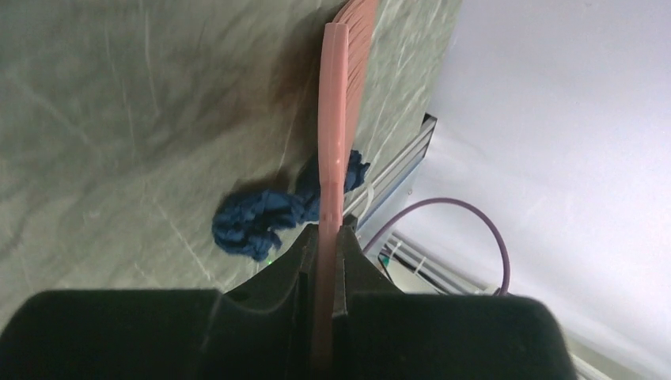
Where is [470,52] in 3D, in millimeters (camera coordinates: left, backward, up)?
(-142, -377, 150)

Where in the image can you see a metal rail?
(403, 169)

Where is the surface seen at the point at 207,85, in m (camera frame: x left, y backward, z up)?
(0.053, -0.135, 0.040)

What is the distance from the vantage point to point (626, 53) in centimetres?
29.2

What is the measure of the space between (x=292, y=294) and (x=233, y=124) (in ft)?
0.352

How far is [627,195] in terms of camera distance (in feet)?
1.174

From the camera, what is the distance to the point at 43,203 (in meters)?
0.107

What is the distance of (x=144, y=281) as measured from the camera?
0.165m

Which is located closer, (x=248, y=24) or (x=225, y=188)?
(x=248, y=24)

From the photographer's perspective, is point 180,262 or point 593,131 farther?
point 593,131

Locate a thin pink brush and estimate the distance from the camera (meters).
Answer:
(332,134), 0.138 meters

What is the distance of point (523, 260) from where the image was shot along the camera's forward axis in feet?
1.649

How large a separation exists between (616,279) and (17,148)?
558mm

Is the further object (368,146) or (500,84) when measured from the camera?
(500,84)

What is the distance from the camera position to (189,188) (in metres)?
0.157

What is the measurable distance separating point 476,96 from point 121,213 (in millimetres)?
384

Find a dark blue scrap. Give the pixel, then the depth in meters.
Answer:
(254, 222), 0.199 meters

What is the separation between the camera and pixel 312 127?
0.717 ft

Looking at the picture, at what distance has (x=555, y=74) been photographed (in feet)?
1.098

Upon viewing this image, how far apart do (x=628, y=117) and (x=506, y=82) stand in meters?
0.115
